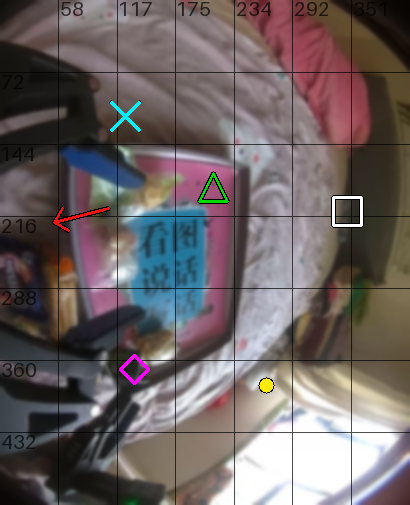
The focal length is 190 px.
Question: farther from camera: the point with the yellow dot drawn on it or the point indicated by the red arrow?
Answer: the point with the yellow dot drawn on it

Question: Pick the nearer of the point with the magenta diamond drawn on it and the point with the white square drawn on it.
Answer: the point with the magenta diamond drawn on it

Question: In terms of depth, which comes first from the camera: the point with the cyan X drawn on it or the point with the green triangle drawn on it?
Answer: the point with the cyan X drawn on it

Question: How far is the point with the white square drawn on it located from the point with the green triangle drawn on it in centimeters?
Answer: approximately 163.3 cm

